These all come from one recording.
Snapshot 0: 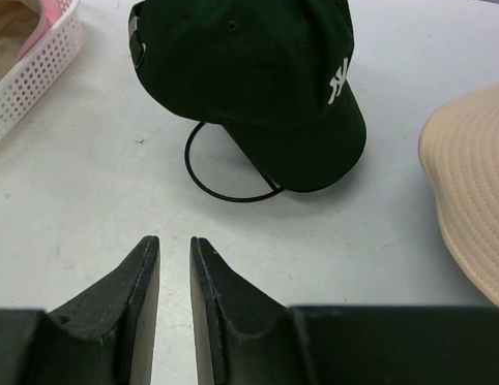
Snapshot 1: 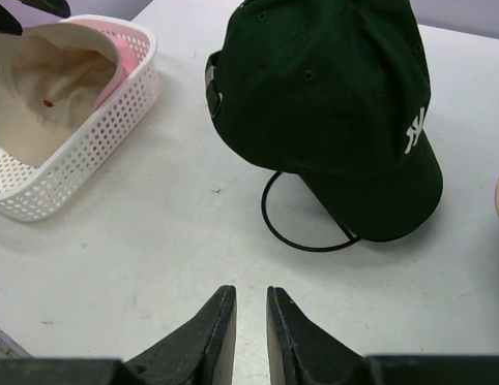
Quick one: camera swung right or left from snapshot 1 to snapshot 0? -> right
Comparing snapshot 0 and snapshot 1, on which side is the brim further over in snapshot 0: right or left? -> left
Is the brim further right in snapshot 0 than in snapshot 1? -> no
